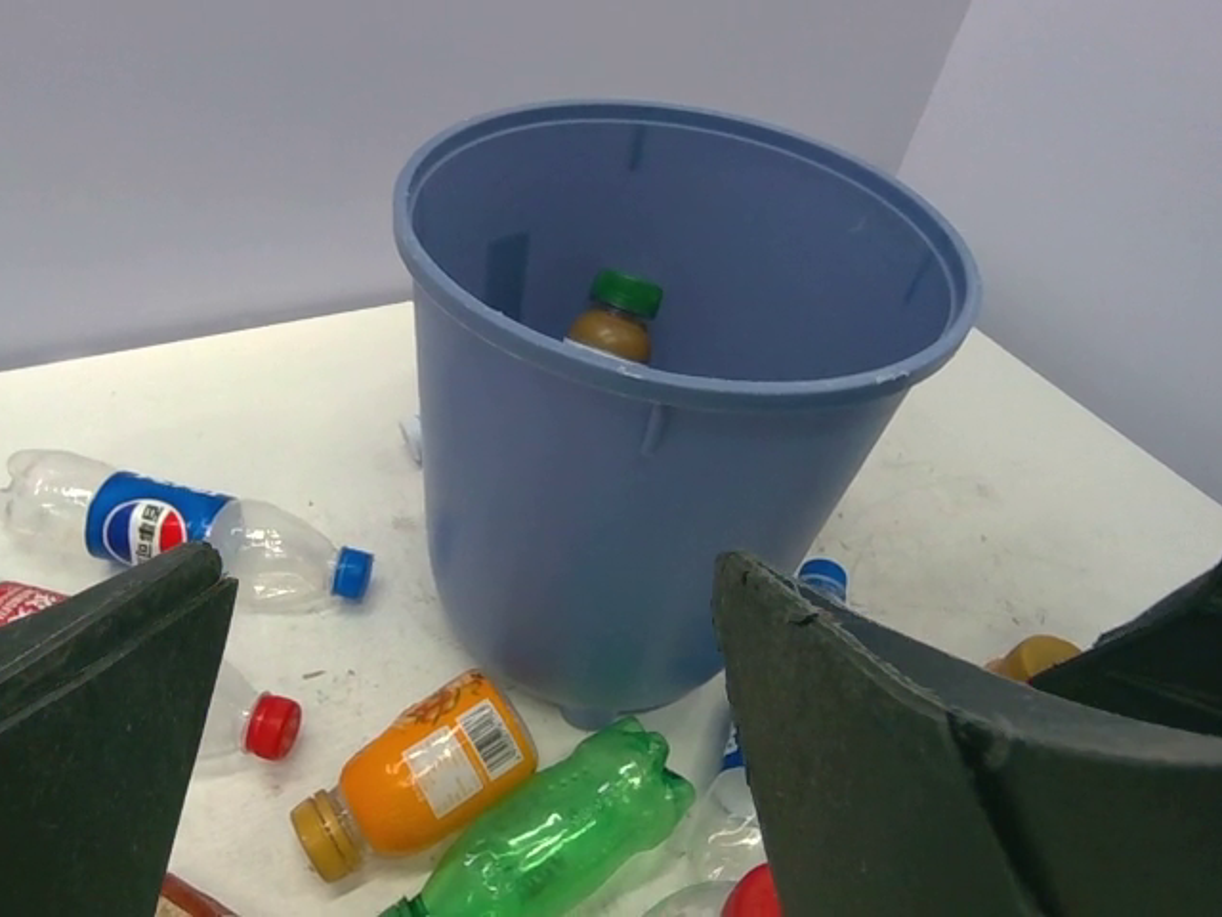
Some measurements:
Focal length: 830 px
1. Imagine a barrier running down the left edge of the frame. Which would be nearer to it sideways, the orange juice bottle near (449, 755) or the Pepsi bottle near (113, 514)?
the Pepsi bottle
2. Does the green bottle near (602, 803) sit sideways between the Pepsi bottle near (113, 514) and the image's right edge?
yes
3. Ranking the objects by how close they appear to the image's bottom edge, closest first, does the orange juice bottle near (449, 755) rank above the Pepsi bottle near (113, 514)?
yes
